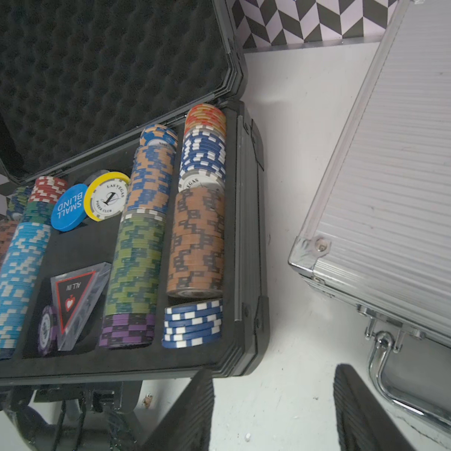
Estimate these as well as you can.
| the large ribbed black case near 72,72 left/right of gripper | left |
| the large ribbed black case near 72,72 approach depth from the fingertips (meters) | 0.28 |
